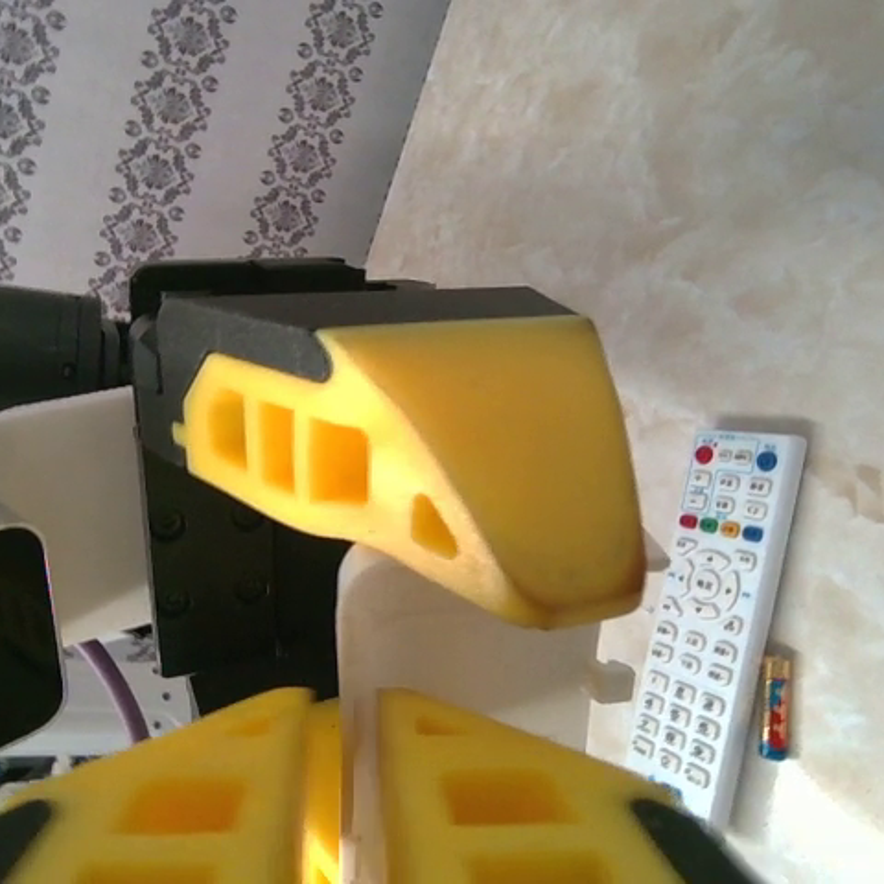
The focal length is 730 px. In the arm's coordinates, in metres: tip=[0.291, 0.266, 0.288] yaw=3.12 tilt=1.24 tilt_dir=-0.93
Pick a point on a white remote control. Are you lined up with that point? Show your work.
White remote control: pixel (700, 676)
Spot straight below the gripper: (344, 723)
Offset right in the image ≈ -0.127 m (measured parallel to the ground, though from here the point appears right of the landing spot)
Offset up in the image ≈ 0.026 m
Image right, in the arm's axes = (cos(yaw), sin(yaw)) = (cos(3.12), sin(3.12)) = (-1.000, 0.022)
Image up, in the arm's axes = (-sin(yaw), cos(yaw)) = (-0.022, -1.000)
Move = offset right × image right + offset up × image up = -0.127 × (-1.000, 0.022) + 0.026 × (-0.022, -1.000) = (0.126, -0.029) m
Target = tip + move = (0.291, 0.266) + (0.126, -0.029) = (0.417, 0.237) m
Length of the move = √(0.126² + (-0.029)²) = 0.129 m
Lined up (within 0.02 m)? 0.129 ≥ 0.02, so no
